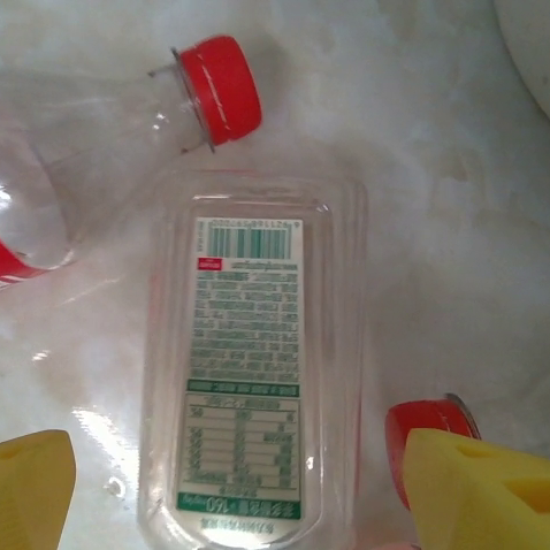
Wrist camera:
What is the length of the red cap at pixel (216,68) at its widest or tallest, whichever is longer (centimetres)? Answer in JSON.
Answer: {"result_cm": 2.9}
At what distance from the camera does the pink-labelled bottle at pixel (1,169) appear (centimetres)? Answer in JSON.
Answer: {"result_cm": 12.1}
Does a 3.1 cm opening suffice to grasp the red cap at pixel (216,68) across its width? Answer in JSON.
Answer: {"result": true}
